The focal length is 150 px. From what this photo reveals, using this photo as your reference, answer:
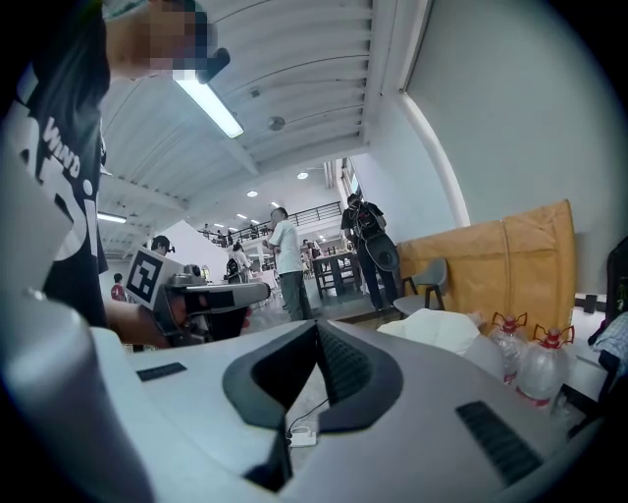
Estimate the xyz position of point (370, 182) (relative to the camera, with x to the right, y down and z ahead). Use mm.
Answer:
(1076, -1261, 2683)

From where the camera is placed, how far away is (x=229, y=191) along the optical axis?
7.902 feet

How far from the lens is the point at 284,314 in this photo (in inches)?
96.09

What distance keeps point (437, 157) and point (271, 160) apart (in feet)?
7.834

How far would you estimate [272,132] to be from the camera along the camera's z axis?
5.733 ft

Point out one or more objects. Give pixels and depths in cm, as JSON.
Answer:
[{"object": "white seat", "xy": [442, 329], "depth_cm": 62.7}]

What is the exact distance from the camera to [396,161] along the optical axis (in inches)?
61.34

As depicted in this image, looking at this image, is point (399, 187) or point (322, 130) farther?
point (322, 130)

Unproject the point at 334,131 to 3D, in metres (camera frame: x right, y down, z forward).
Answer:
(0.291, -1.823, 1.989)

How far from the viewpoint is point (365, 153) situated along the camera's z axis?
245.6 centimetres

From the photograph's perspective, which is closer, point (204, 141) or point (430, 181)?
point (430, 181)

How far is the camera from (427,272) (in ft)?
4.167

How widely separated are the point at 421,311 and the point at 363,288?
1640 millimetres

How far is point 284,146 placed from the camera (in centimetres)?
211.0

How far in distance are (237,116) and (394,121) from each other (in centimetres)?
184.9

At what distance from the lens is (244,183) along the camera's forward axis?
7.787 feet

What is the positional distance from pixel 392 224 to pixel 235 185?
278.4 centimetres
